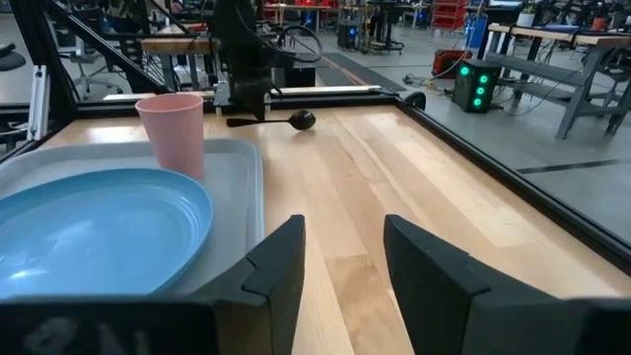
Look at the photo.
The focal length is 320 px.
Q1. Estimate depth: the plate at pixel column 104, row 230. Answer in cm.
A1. about 34.1 cm

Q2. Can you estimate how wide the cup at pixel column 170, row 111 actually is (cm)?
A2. about 6.5 cm

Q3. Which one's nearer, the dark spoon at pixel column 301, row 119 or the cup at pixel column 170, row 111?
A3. the cup

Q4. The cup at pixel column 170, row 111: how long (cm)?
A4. about 10.4 cm

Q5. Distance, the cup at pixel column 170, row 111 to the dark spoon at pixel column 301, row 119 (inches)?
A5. about 11.1 in

